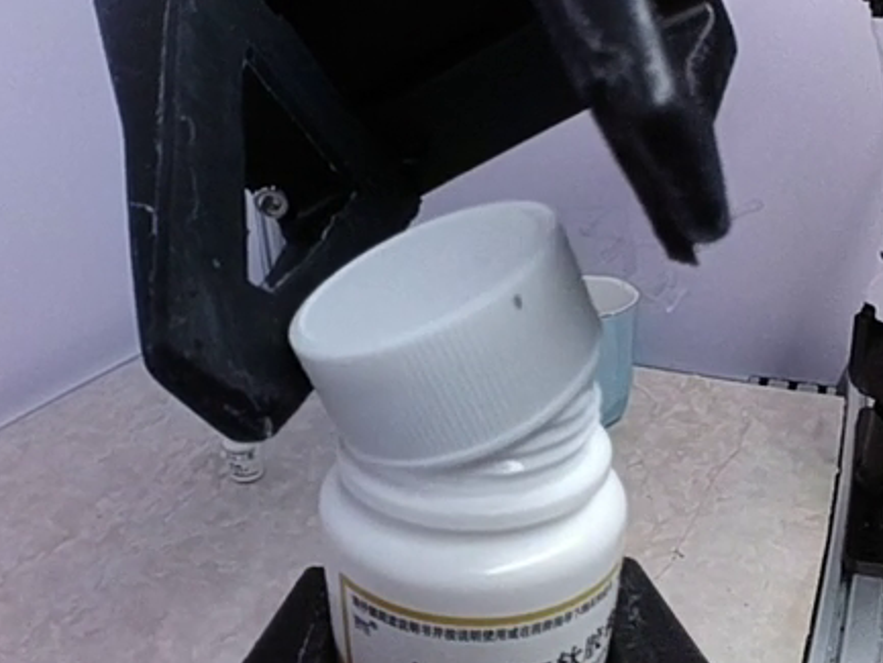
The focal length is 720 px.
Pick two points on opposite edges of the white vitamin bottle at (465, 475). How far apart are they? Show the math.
True size ≈ 3.0 cm
Endpoints: (321, 496), (612, 454)
Size in pixels = √((612 - 321)² + (496 - 454)²) = 294 px
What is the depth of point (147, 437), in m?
0.596
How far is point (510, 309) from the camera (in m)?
0.060
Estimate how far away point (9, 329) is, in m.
0.637
